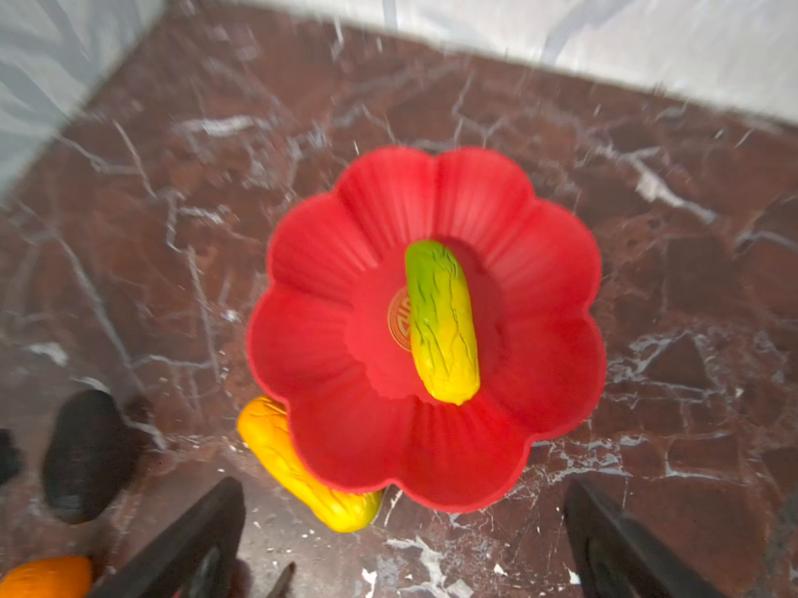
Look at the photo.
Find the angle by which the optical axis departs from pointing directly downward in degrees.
21°
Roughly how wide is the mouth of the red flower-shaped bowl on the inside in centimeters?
23.3cm
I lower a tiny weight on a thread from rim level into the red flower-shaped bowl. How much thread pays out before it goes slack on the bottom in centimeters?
4.9cm
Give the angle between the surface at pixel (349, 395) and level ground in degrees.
40°
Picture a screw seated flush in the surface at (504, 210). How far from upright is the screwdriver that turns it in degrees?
49°
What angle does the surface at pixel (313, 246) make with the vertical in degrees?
49°
